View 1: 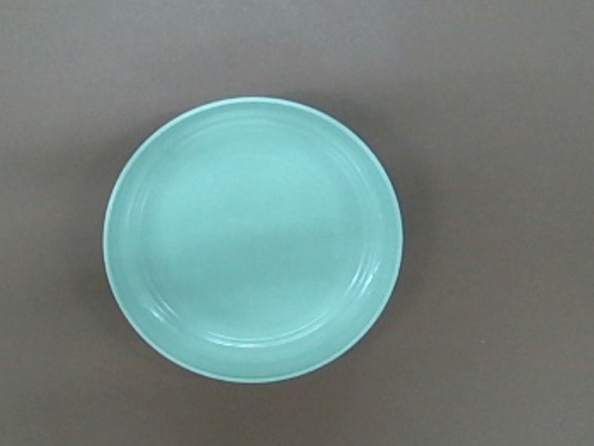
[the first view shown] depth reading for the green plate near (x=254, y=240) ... 45.4 cm
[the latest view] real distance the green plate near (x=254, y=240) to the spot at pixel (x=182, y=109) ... 10.1 cm
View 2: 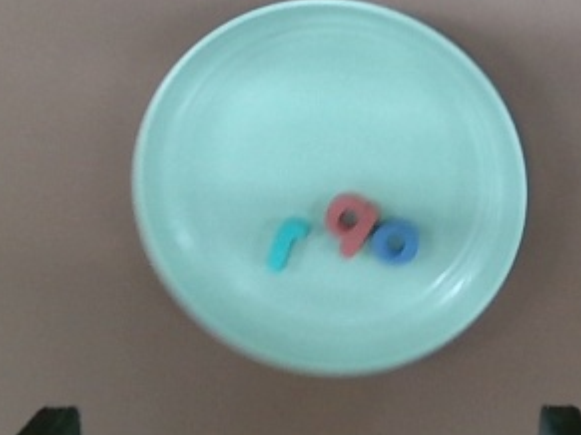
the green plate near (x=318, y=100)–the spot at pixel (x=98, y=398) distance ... 22.9 cm
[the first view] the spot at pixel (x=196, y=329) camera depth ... 46.2 cm
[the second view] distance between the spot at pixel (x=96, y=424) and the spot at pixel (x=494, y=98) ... 30.8 cm
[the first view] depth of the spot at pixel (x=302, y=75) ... 43.5 cm
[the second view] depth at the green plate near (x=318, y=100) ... 39.3 cm
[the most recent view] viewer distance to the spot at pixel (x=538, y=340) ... 42.5 cm
